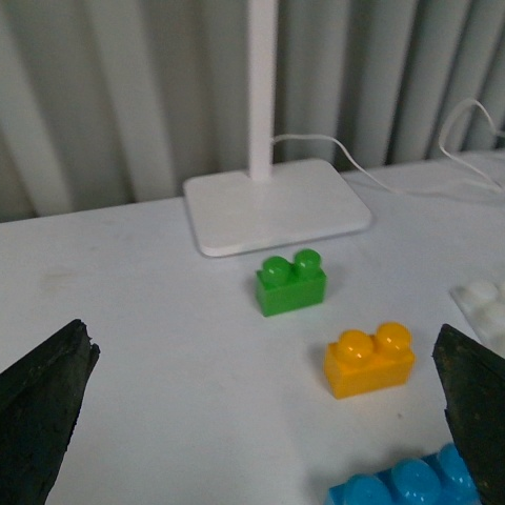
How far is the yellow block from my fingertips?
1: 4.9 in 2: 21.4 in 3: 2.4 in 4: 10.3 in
4

